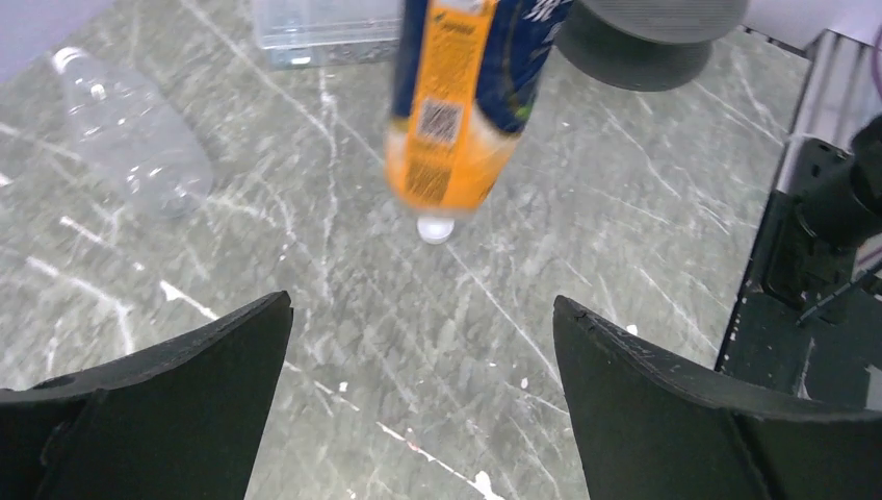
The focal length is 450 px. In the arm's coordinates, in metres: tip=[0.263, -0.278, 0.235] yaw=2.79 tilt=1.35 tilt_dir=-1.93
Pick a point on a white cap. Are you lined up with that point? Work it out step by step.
White cap: at (439, 229)
Spot straight below the gripper: (414, 402)
Gap right in the image ≈ 0.016 m
Gap up in the image ≈ 0.141 m
Image right, in the arm's axes = (cos(yaw), sin(yaw)) = (cos(2.79), sin(2.79)) = (-0.939, 0.344)
Image up, in the arm's axes = (-sin(yaw), cos(yaw)) = (-0.344, -0.939)
Move = gap right × image right + gap up × image up = 0.016 × (-0.939, 0.344) + 0.141 × (-0.344, -0.939) = (-0.064, -0.127) m
New position = tip + move = (0.263, -0.278) + (-0.064, -0.127) = (0.199, -0.405) m
Length of the move = √((-0.064)² + (-0.127)²) = 0.142 m
Lined up (within 0.02 m)? 0.142 ≥ 0.02, so no
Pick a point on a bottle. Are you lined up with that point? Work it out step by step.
Bottle: at (133, 141)
Spot straight below the gripper: (414, 402)
Gap right in the image ≈ -0.258 m
Gap up in the image ≈ 0.211 m
Image right, in the arm's axes = (cos(yaw), sin(yaw)) = (cos(2.79), sin(2.79)) = (-0.939, 0.344)
Image up, in the arm's axes = (-sin(yaw), cos(yaw)) = (-0.344, -0.939)
Move = gap right × image right + gap up × image up = -0.258 × (-0.939, 0.344) + 0.211 × (-0.344, -0.939) = (0.170, -0.287) m
New position = tip + move = (0.263, -0.278) + (0.170, -0.287) = (0.433, -0.565) m
Length of the move = √(0.170² + (-0.287)²) = 0.334 m
Lined up (within 0.02 m)? 0.334 ≥ 0.02, so no
